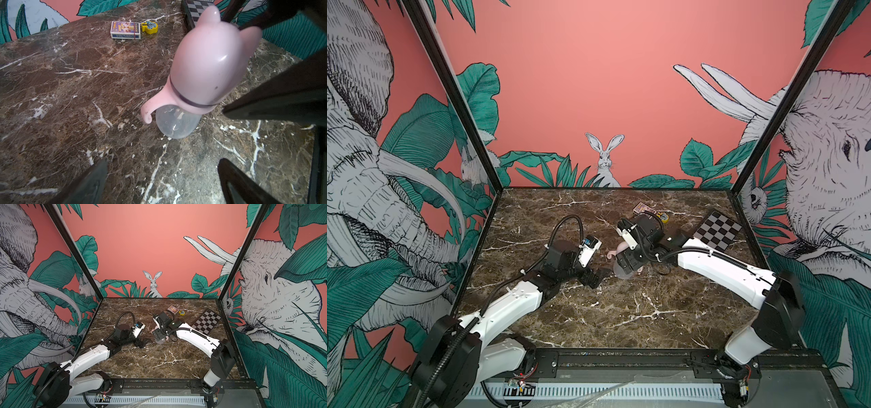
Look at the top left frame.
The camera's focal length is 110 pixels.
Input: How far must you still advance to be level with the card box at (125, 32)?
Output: About 33.1 cm.
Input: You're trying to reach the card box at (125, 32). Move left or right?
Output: Left.
